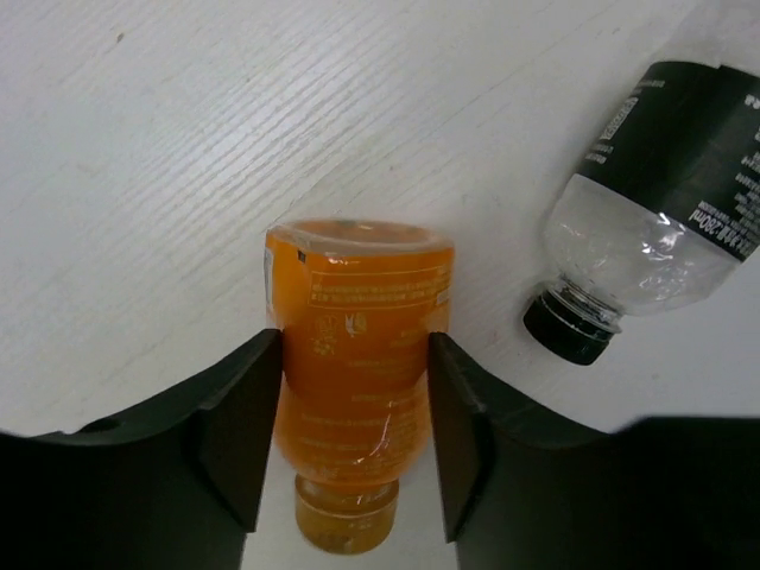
Q: lateral offset of the black label from the end effector's fingertips. Measure in centimeters. right by 10.0cm
What's nearer the fingertips, the black-labelled bottle at x=653, y=222 or the orange bottle at x=358, y=290? the orange bottle
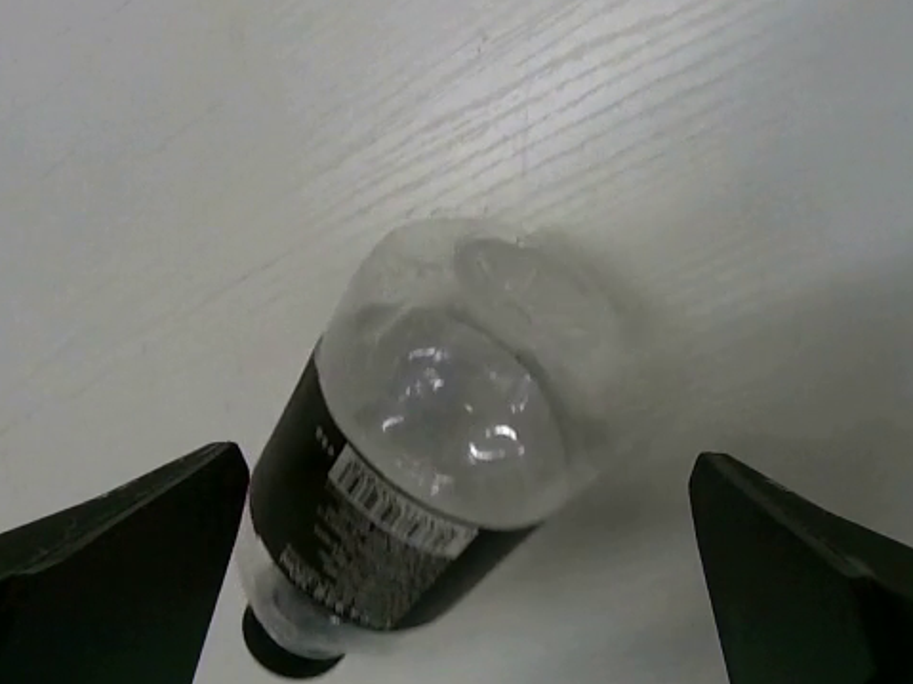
Q: lateral offset of the black label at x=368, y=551 from the end effector's fingertips. Measure in centimeters. left by 1.9cm
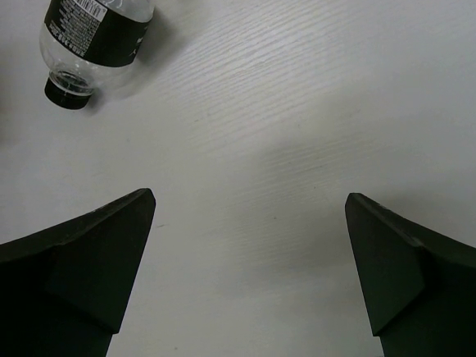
Q: lateral offset of the black-labelled bottle from the end effector's fingertips. Measure in centimeters. left by 9.9cm
